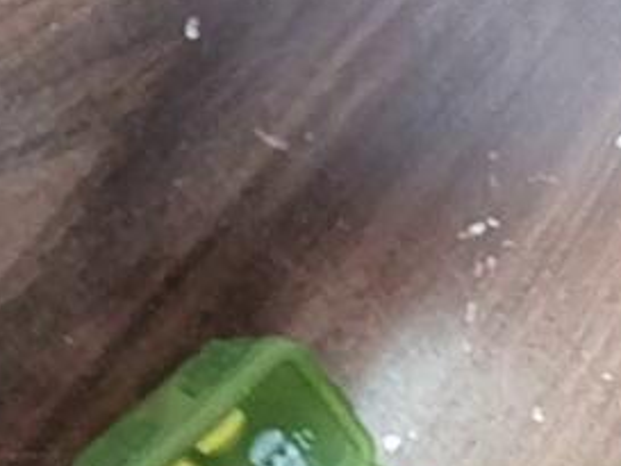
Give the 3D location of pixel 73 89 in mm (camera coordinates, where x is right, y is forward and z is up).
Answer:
(-38, 119, 23)

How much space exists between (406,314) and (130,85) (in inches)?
2.81

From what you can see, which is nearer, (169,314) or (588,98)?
(169,314)

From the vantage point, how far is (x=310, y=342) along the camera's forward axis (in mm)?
143

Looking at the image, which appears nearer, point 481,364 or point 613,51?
point 481,364

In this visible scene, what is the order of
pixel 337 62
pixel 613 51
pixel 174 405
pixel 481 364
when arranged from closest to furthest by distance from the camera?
pixel 174 405 < pixel 337 62 < pixel 481 364 < pixel 613 51

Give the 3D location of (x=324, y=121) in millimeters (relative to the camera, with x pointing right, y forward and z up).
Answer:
(3, 144, 21)

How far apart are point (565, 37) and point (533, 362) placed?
0.262 ft

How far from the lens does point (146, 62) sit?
0.12 m

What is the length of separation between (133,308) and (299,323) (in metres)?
0.03

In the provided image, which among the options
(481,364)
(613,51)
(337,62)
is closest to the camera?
(337,62)

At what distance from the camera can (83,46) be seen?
119 mm

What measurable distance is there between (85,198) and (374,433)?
0.243 feet

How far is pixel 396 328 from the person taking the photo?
15.4 cm

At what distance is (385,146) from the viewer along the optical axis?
0.497ft

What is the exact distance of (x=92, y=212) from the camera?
12.1cm

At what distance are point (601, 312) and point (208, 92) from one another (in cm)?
11.9

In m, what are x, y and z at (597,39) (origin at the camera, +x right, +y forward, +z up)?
(0.076, 0.188, 0.049)

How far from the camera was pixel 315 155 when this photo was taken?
0.14 meters

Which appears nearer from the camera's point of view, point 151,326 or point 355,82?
point 151,326

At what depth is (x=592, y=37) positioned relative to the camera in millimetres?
187

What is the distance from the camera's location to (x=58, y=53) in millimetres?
117

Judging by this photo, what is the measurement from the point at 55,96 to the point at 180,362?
1.95 inches
